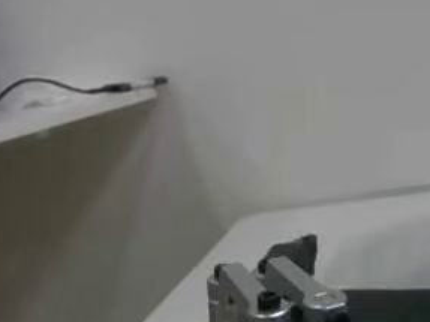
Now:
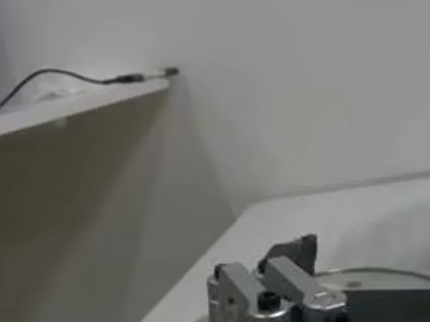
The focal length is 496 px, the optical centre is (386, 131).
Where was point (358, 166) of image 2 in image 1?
[350, 180]
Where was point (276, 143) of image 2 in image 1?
[266, 155]
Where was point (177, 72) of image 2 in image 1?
[166, 81]
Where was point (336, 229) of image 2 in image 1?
[331, 242]
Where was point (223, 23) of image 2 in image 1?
[214, 32]
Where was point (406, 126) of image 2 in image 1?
[399, 140]
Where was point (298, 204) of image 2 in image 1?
[289, 218]
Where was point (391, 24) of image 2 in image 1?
[385, 37]
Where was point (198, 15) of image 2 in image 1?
[188, 24]
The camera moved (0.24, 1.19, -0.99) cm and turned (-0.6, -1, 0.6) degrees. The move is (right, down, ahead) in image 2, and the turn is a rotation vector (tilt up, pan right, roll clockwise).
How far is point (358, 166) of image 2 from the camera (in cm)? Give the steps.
Same point in image 1: (350, 180)
Lens distortion: small
Without the rotation = (350, 180) rotated by (0.6, 1, -0.6) degrees = (359, 175)
Parallax in y = 175 − 166 = 9 px, too small to triangulate
Depth by eye ≈ 75.5 cm
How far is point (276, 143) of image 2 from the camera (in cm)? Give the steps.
Same point in image 1: (266, 155)
Lens distortion: small
Without the rotation = (266, 155) rotated by (0.6, 1, -0.6) degrees = (275, 151)
Parallax in y = 151 − 143 = 8 px, too small to triangulate
Depth by eye ≈ 76.5 cm
